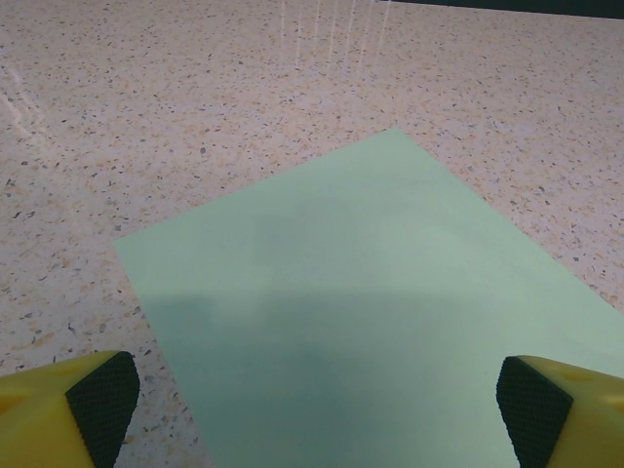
1. Of the two, point (x=234, y=85) and point (x=244, y=428), which one is farther back?
point (x=234, y=85)
2. quick q: point (x=319, y=140) farther from cam than point (x=536, y=341)? (Y/N)
Y
3. From point (x=244, y=428), how far is point (x=364, y=223)?
0.116 metres
4. Going by depth from the camera, is point (x=364, y=223) the nearer one relative to point (x=439, y=168)? (Y/N)
Y
